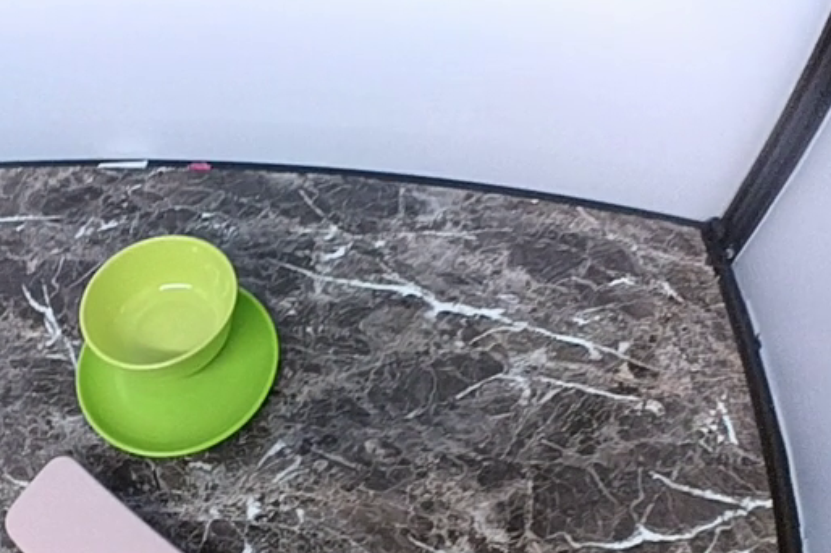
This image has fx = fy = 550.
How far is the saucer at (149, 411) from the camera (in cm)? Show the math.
Physical span ≈ 14.4 cm
Edges: (88, 418), (278, 348)
Apparent span = √((278 − 88)² + (418 − 348)²) = 202 px
Depth = focal length × physical span / apparent span = 550 × 14.4 / 202 = 39.2 cm
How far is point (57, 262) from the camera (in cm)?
46.1
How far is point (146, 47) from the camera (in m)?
0.45
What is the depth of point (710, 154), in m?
0.46
